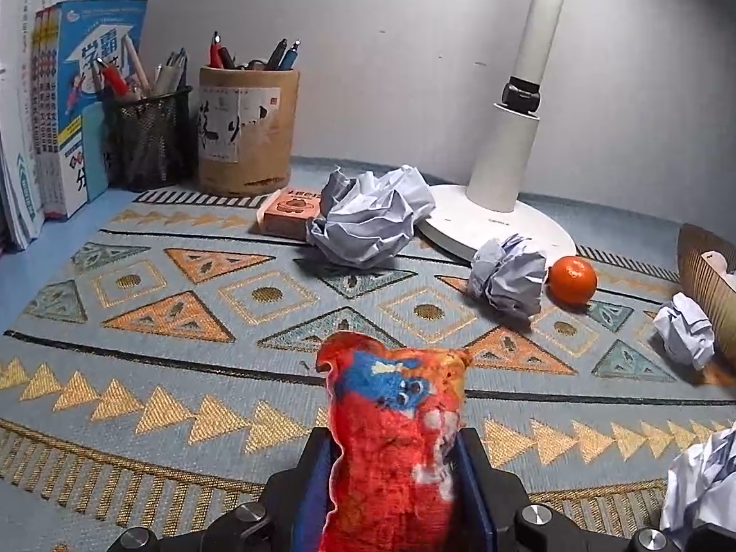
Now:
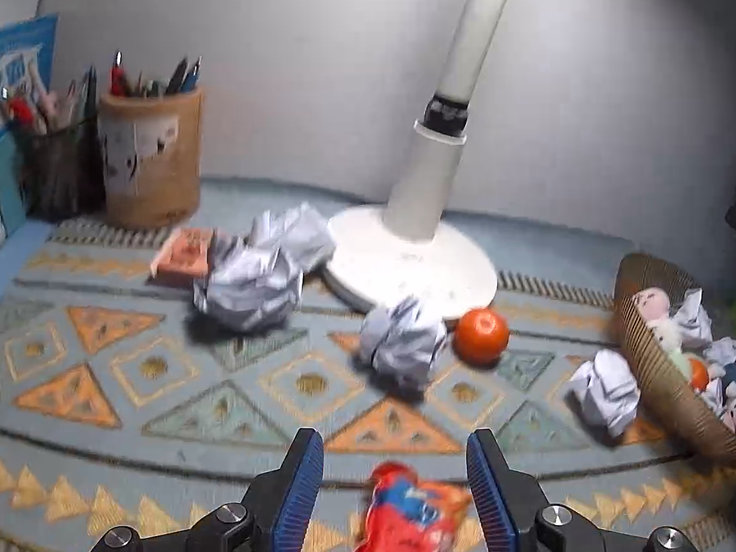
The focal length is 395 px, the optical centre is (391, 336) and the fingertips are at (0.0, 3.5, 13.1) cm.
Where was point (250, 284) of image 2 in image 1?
[369, 217]
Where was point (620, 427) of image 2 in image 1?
[702, 361]
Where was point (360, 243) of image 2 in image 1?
[452, 208]
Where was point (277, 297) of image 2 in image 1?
[393, 233]
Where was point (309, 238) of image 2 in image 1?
[414, 191]
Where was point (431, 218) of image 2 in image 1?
[513, 189]
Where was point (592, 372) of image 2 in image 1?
[673, 311]
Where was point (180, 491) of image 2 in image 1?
[304, 397]
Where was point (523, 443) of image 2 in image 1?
[622, 372]
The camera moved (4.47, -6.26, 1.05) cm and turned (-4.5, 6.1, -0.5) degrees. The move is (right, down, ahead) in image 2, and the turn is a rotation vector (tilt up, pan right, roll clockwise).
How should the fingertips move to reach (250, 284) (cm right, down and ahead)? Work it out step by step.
In image 1: (369, 217)
Lens distortion: small
Without the rotation = (369, 217) rotated by (4.5, -6.1, 0.5) degrees = (326, 180)
Disparity in y = 180 - 284 = -104 px
Pixels from centre = 180 - 336 = -156 px
Depth = (focal length × move down - pixels from centre × move ahead) / disparity = (395 × (-6.26) - (-156) × 1.05) / (-104) = (-2472.7 - (-163.8)) / (-104) = -2308.9 / (-104) = 22.2 cm
Right of the camera ≈ -8.4 cm
Down from the camera ≈ -3.1 cm
From the fingertips = (right, down, depth) - fingertips = (-8.4, -3.1, 22.2) - (0.0, 3.5, 13.1) = (-8.4, -6.6, 9.1) cm
Would closing now pinch that exact spot? no
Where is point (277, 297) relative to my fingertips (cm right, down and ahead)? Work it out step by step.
In image 1: (393, 233)
Lens distortion: small
Without the rotation = (393, 233) rotated by (4.5, -6.1, 0.5) degrees = (351, 198)
Disparity in y = 198 - 297 = -99 px
Pixels from centre = 198 - 336 = -138 px
Depth = (focal length × move down - pixels from centre × move ahead) / disparity = (395 × (-6.26) - (-138) × 1.05) / (-99) = (-2472.7 - (-144.9)) / (-99) = -2327.8 / (-99) = 23.5 cm
Right of the camera ≈ -7.0 cm
Down from the camera ≈ -2.4 cm
From the fingertips = (right, down, depth) - fingertips = (-7.0, -2.4, 23.5) - (0.0, 3.5, 13.1) = (-7.0, -5.9, 10.4) cm
Would closing now pinch that exact spot? no
